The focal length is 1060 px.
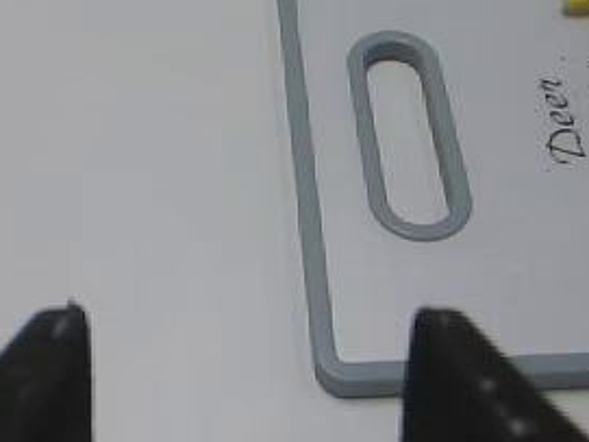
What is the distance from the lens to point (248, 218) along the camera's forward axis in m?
0.425

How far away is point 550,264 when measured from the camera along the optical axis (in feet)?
1.345

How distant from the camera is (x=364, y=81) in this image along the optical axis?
46.2cm

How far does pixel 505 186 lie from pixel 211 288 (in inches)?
4.86

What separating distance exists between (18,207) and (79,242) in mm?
32

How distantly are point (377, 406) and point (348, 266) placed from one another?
54 mm

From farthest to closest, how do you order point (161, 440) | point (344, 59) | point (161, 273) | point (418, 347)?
point (344, 59) > point (161, 273) > point (161, 440) > point (418, 347)

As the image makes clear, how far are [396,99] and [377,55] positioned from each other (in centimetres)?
2.6

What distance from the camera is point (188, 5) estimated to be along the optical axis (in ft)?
1.630

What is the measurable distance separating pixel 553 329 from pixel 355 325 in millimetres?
70

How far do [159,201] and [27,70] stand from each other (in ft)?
0.322

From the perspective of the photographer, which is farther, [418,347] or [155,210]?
[155,210]

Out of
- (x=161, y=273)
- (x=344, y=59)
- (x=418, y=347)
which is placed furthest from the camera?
(x=344, y=59)

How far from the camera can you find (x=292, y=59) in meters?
0.471

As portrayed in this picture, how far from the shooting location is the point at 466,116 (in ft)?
1.480

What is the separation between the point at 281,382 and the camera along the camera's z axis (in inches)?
15.18

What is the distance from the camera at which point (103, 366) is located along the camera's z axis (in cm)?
38.8

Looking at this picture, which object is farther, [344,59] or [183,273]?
[344,59]

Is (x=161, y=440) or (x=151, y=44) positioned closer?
(x=161, y=440)

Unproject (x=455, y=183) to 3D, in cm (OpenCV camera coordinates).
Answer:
(6.4, -1.5, 42.8)

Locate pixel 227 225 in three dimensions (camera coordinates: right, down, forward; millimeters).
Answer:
(-27, 2, 423)

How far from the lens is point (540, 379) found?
0.387 m

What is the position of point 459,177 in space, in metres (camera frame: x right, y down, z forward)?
(0.066, -0.018, 0.431)
